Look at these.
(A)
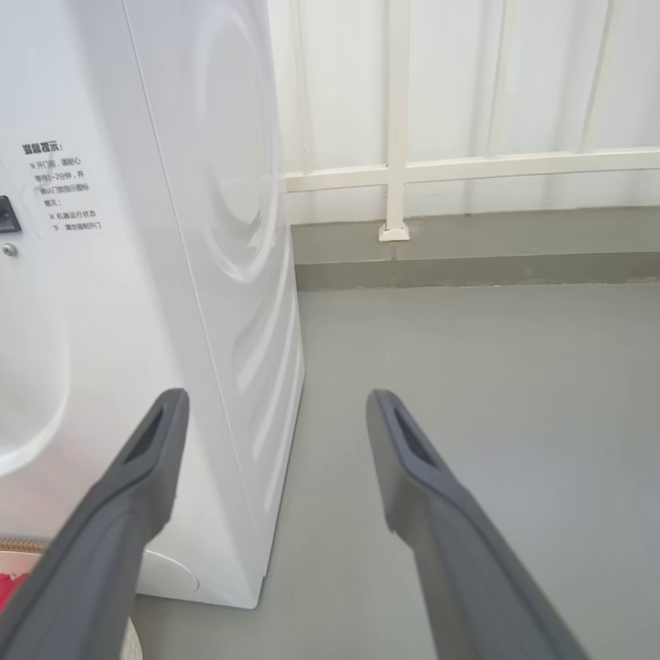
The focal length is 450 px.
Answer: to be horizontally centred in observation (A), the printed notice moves right.
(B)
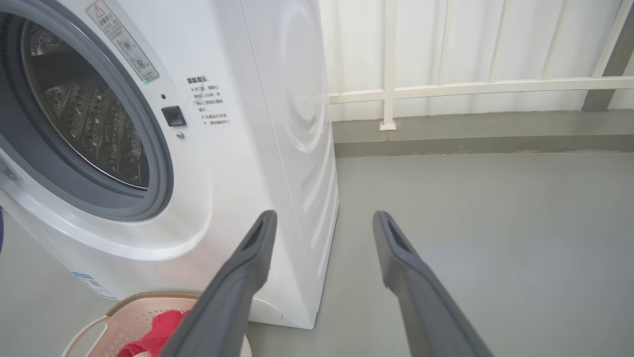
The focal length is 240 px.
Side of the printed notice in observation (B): left.
